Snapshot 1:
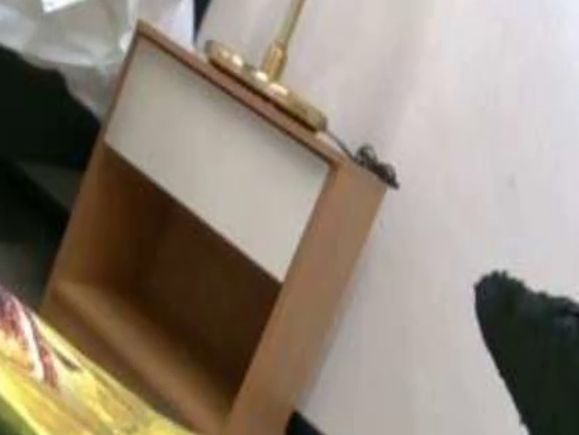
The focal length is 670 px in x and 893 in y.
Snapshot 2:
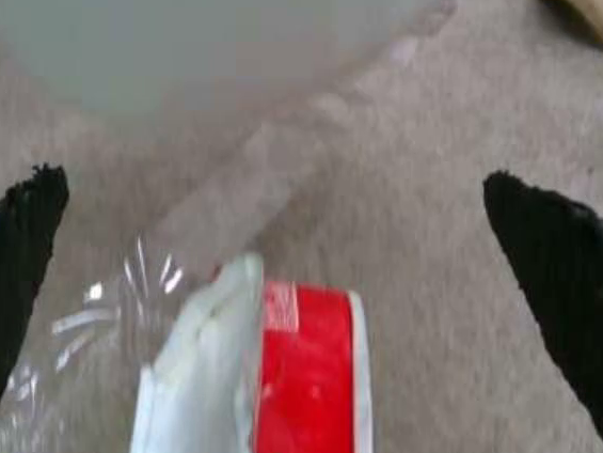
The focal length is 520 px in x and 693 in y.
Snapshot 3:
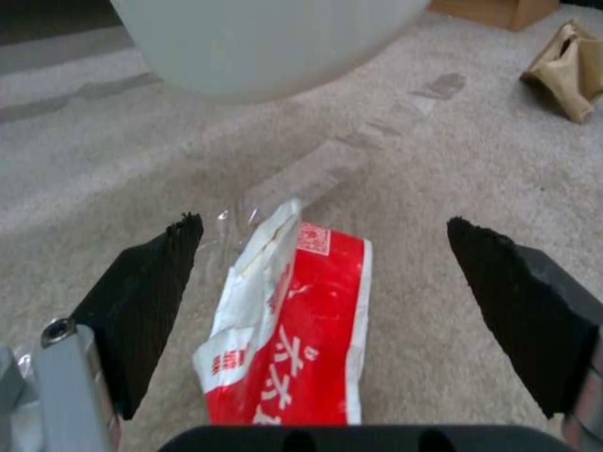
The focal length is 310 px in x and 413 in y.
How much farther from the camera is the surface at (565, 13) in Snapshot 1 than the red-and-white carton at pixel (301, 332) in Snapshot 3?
3.7 ft
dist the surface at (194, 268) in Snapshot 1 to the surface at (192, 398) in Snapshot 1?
~1.1 ft
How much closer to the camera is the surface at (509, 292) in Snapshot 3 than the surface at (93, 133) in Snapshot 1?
3.9 ft
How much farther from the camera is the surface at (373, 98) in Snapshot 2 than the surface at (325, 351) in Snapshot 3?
0.8 ft
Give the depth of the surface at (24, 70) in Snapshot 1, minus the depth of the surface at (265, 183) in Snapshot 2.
2.3 ft
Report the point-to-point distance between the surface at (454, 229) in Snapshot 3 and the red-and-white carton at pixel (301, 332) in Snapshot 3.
~0.3 ft
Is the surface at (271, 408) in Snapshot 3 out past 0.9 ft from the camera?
no
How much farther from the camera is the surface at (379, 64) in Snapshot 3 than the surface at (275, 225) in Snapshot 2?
0.7 ft
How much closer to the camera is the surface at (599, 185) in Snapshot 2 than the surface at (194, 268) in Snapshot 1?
3.3 ft
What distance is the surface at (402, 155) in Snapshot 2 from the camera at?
~1.2 ft
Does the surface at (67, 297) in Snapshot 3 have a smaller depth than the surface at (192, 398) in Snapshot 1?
yes
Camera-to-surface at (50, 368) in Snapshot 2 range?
~0.8 ft
